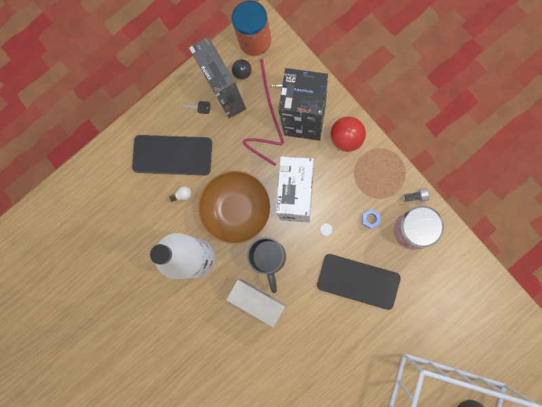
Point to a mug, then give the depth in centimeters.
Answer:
[267,258], 122.5 centimeters

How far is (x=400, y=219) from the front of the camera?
1139mm

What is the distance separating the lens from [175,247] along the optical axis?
3.284ft

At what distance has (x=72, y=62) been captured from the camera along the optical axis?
221.8 centimetres

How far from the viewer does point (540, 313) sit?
1.184 meters

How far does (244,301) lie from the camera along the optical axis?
1.158 m

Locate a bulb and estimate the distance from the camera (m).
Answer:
(181, 194), 1.227 m

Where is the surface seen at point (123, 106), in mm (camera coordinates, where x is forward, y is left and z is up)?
(2189, 509, 336)

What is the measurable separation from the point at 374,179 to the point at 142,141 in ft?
1.526

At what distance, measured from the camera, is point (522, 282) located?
203.7 cm

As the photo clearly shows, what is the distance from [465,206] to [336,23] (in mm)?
755

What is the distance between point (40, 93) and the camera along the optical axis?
2.214m

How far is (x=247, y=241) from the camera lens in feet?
3.932

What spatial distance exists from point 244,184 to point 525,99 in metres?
1.279

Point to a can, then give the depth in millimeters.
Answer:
(419, 228), 1107 millimeters

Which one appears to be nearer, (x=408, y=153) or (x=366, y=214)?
(x=366, y=214)

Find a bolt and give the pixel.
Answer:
[417,195]

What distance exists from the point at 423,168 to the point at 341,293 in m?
1.008

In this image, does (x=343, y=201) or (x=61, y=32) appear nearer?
(x=343, y=201)

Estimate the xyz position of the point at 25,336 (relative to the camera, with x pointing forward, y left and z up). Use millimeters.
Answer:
(1246, 483, -261)
